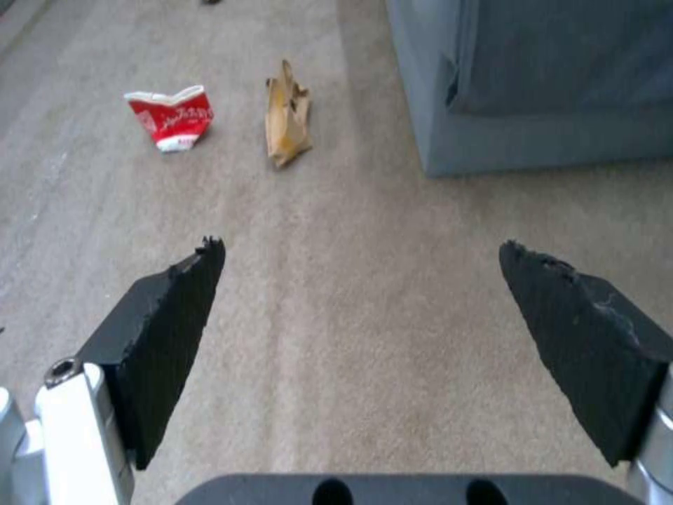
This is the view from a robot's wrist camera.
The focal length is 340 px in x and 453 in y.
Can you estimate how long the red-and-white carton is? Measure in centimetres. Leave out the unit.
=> 15.1
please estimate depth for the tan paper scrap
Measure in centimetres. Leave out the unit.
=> 61.4
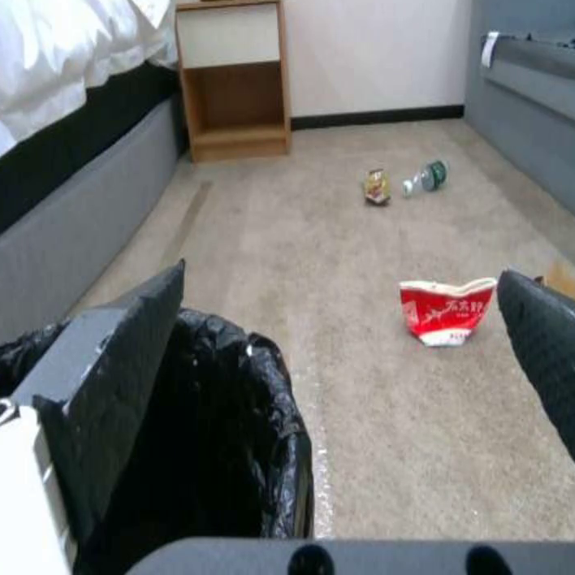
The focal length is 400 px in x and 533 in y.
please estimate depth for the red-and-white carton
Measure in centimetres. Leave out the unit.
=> 70.4
